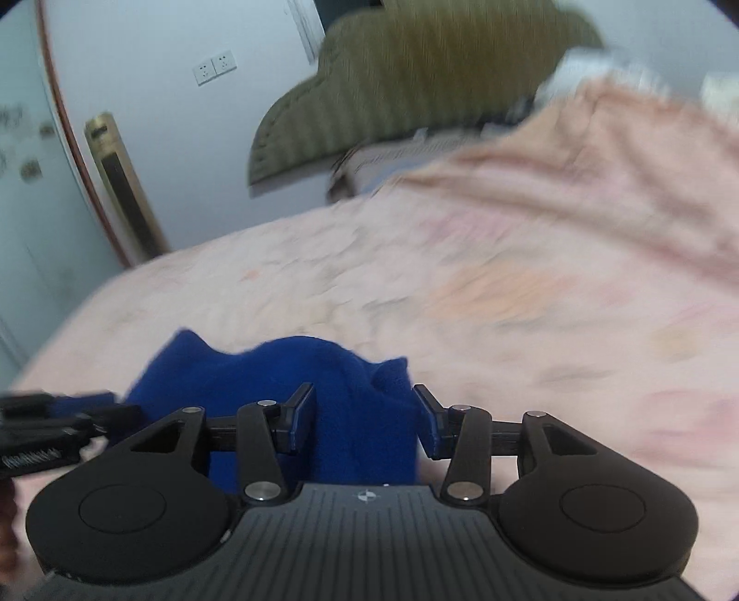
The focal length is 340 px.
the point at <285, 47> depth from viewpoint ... 39.6in.
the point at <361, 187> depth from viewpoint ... 32.5in.
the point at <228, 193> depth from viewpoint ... 50.1in.
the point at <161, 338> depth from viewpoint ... 14.5in.
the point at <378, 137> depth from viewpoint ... 47.6in.
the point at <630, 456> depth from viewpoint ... 4.9in.
